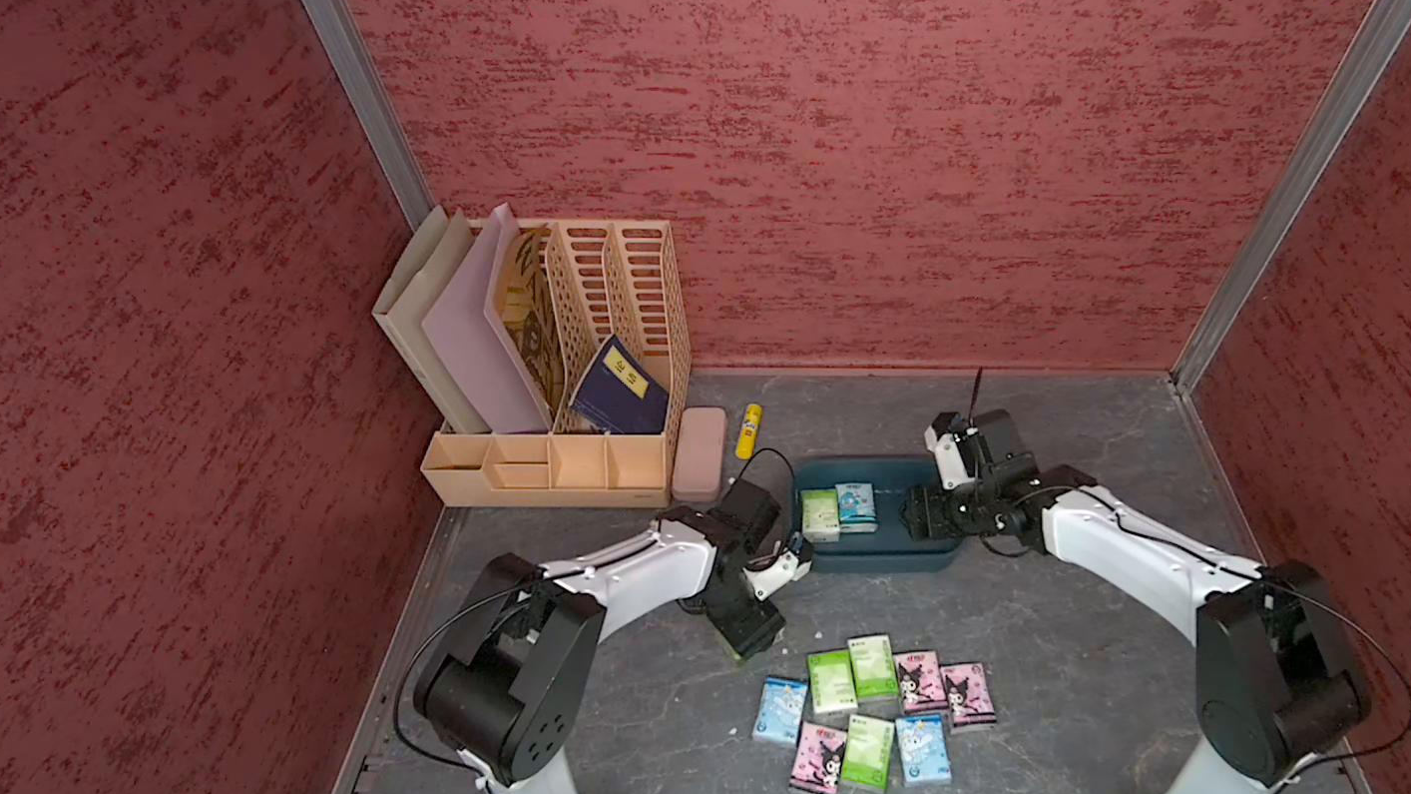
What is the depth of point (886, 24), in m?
0.833
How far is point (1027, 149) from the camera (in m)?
0.960
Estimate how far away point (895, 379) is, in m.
1.234
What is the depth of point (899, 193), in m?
1.014
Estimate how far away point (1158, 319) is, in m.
1.197
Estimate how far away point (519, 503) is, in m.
1.062
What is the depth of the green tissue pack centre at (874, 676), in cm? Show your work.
True size ≈ 9.7 cm
Edges: (868, 635), (881, 717)
Size in the image = √((881 - 868)² + (717 - 635)²) = 83 px
Focal length ≈ 720 px
Depth = focal length · true size / size in the image = 720 · 9.7 / 83 = 84.1 cm
